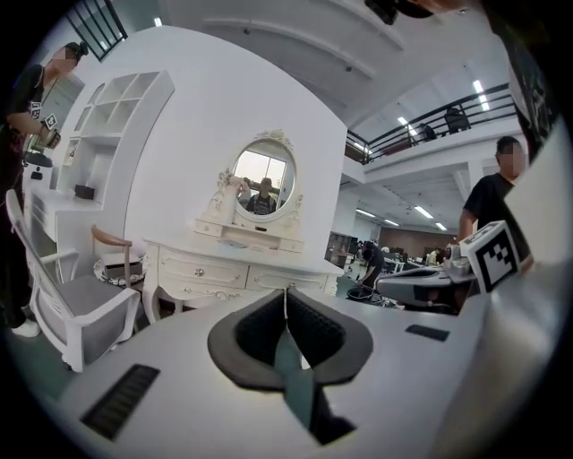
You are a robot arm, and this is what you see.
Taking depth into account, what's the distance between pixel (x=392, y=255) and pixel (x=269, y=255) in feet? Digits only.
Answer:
20
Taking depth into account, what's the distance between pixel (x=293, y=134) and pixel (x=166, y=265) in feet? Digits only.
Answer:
4
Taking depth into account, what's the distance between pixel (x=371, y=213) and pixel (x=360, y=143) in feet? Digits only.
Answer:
9
